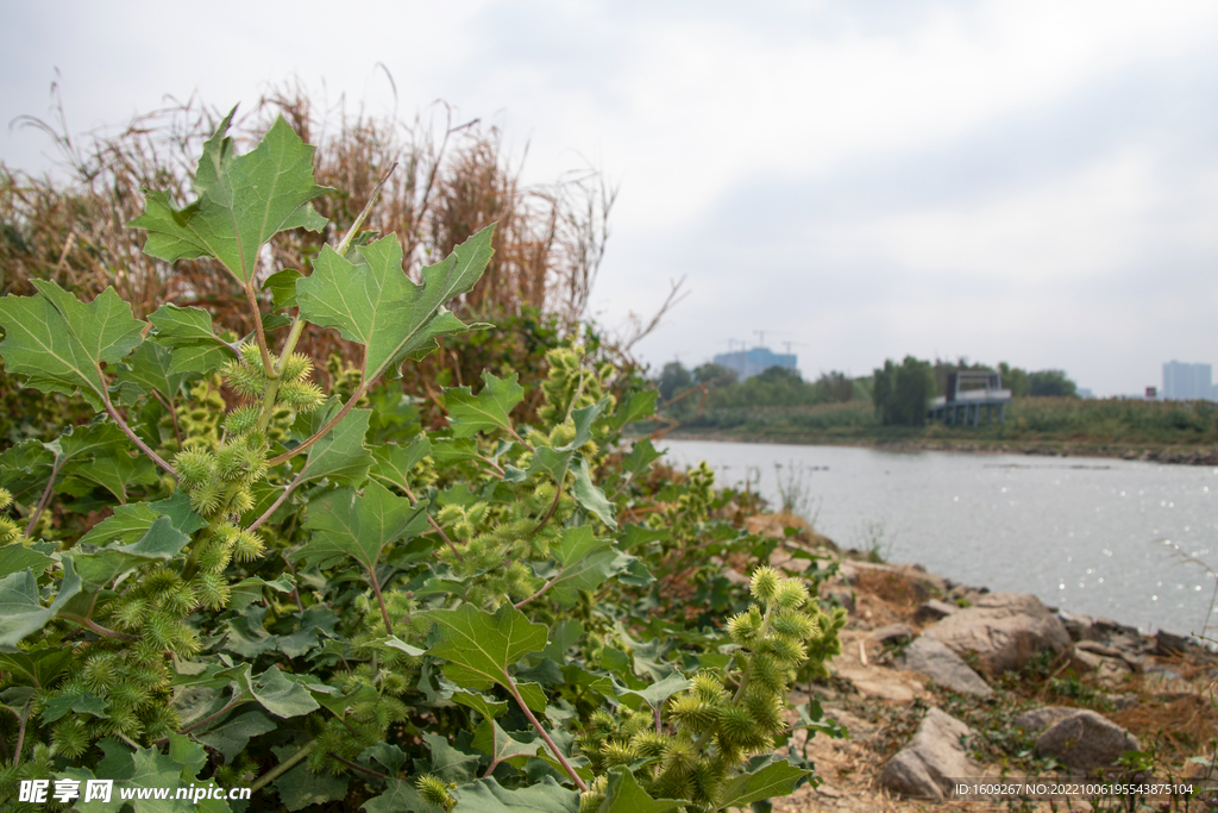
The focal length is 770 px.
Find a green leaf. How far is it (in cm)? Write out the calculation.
Location: (238, 201)
Endpoints: (145, 252), (311, 160)
Size in pixels = √((311 - 145)² + (252 - 160)²) = 190 px
Real size ≈ 10.4 cm
Depth = focal length · real size / size in pixels = 770 · 10.4 / 190 = 42.1 cm
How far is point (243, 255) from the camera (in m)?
0.428
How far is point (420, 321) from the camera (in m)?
0.426
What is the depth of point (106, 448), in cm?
59.9
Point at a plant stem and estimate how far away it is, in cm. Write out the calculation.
Location: (544, 733)
Endpoints: (503, 673), (585, 792)
Size in pixels = √((585 - 503)² + (792 - 673)²) = 145 px
Real size ≈ 8.2 cm
Depth = focal length · real size / size in pixels = 770 · 8.2 / 145 = 43.5 cm
